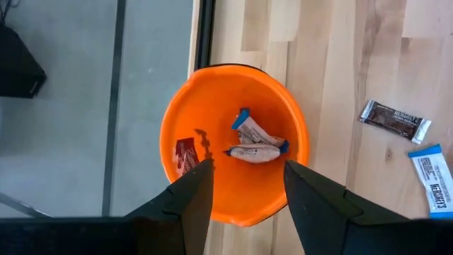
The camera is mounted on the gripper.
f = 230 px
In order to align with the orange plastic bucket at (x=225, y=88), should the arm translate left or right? left
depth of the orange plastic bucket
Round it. roughly 28 cm
